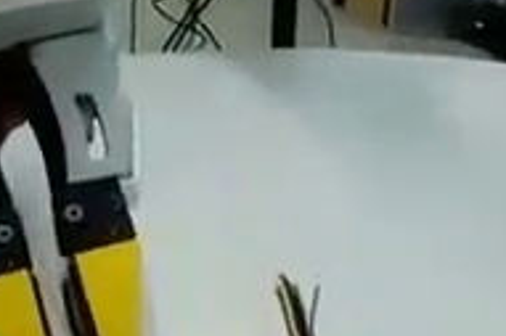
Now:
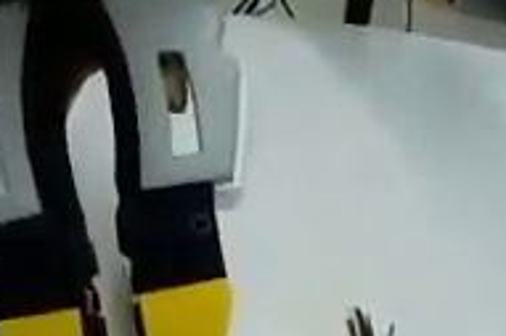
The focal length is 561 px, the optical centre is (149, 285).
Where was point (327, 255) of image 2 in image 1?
[253, 239]
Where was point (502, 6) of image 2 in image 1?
[437, 23]
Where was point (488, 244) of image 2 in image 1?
[407, 215]
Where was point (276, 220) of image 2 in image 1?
[206, 216]
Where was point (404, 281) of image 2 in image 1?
[326, 252]
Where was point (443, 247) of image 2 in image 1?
[363, 221]
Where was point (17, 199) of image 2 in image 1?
out of view
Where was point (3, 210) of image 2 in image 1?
out of view
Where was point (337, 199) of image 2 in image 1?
[262, 194]
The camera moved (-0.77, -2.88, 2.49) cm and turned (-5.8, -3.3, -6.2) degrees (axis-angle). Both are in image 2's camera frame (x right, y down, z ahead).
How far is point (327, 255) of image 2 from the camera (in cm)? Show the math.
Match in image 1: (253, 239)
Lens distortion: too large to triangulate
Depth ≈ 22.9 cm
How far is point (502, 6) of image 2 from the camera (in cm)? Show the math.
Match in image 1: (437, 23)
Lens distortion: too large to triangulate
Depth ≈ 354.7 cm
